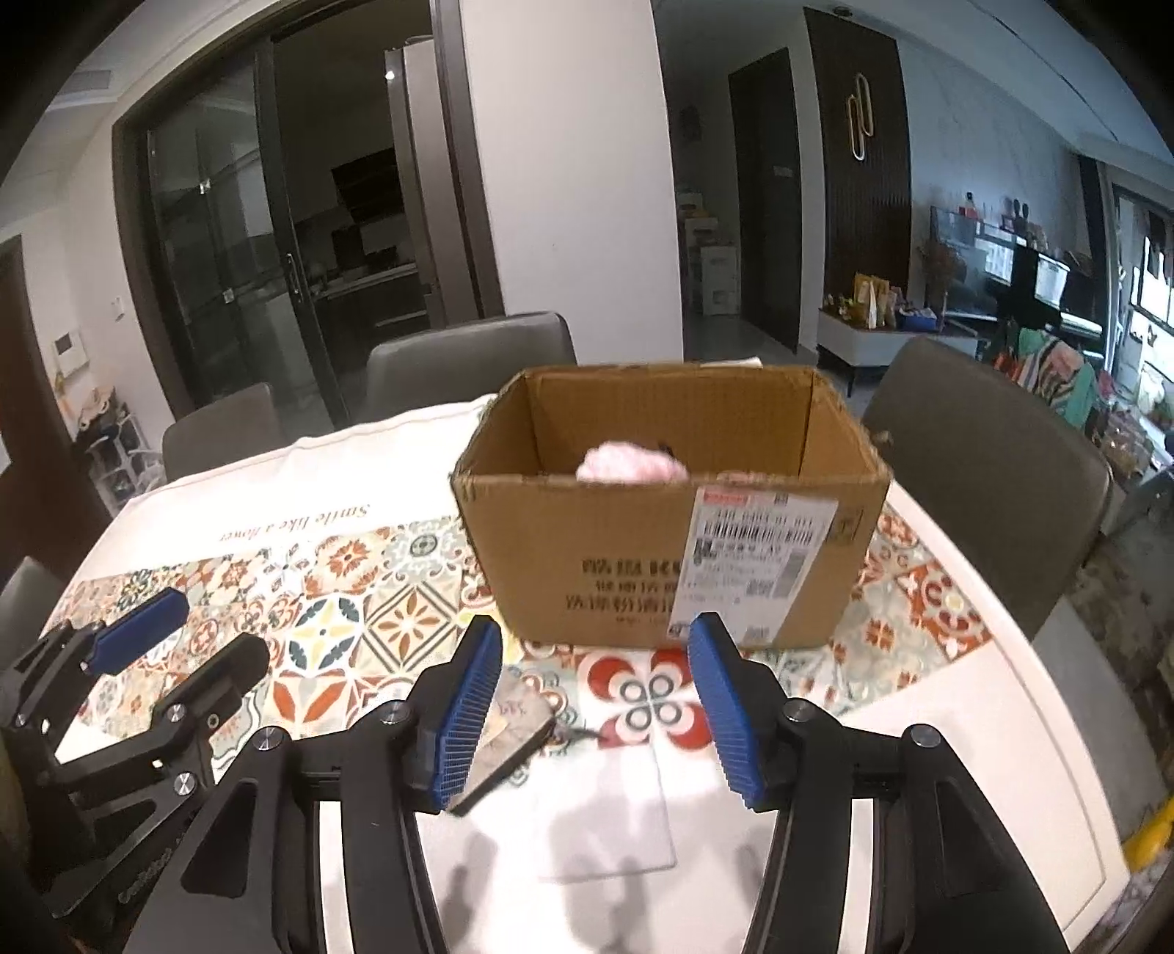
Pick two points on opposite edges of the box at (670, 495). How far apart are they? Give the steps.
Physical span ~ 20.4 cm
Edges: (669, 647), (671, 363)
Apparent span = sqrt((671 - 669)**2 + (647 - 363)**2) = 284 px
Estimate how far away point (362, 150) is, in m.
2.28
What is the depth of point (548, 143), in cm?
103.8
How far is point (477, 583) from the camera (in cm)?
38.1
